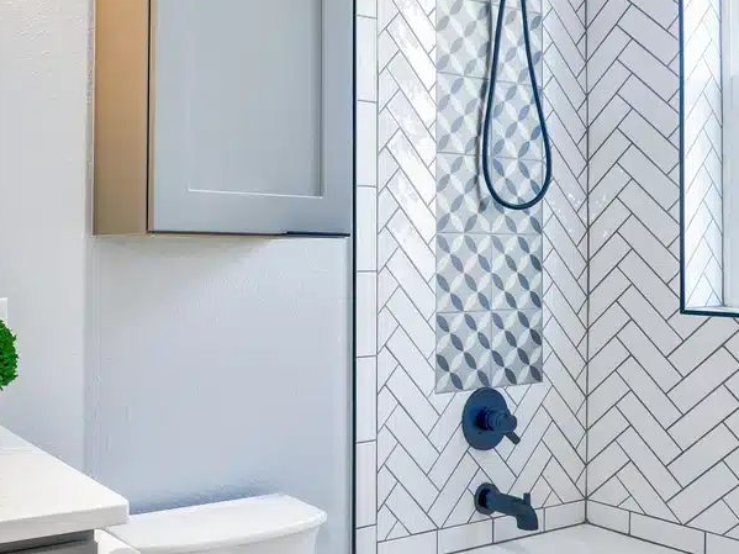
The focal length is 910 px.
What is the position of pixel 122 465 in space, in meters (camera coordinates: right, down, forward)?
(-0.49, 0.38, 1.76)

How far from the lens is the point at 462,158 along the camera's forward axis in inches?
94.6

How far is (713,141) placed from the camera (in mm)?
2596

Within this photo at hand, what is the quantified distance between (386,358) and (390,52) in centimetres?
71

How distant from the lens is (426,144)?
2316 mm

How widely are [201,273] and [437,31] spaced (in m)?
0.89

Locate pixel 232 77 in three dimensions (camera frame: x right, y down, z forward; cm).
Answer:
(-26, -37, 170)

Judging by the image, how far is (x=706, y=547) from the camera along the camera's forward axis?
243 centimetres

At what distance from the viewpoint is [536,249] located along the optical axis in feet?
8.47

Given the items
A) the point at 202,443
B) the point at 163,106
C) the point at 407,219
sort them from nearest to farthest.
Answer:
the point at 163,106 → the point at 202,443 → the point at 407,219

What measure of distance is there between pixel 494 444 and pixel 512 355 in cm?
24

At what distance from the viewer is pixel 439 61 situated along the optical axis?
92.8 inches

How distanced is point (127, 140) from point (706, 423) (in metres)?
1.59

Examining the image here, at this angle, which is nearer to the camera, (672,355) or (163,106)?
(163,106)

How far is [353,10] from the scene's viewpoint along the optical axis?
2.10 meters

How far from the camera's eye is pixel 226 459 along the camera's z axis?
1939 mm

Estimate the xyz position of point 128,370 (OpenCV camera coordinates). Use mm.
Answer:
(-483, 188, 1776)

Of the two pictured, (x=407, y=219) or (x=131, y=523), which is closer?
(x=131, y=523)

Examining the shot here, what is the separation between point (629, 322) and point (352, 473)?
893mm

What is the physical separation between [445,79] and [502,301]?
58 centimetres

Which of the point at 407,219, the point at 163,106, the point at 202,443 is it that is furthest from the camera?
the point at 407,219

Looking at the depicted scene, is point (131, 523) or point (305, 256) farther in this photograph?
point (305, 256)

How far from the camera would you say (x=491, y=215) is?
2472mm
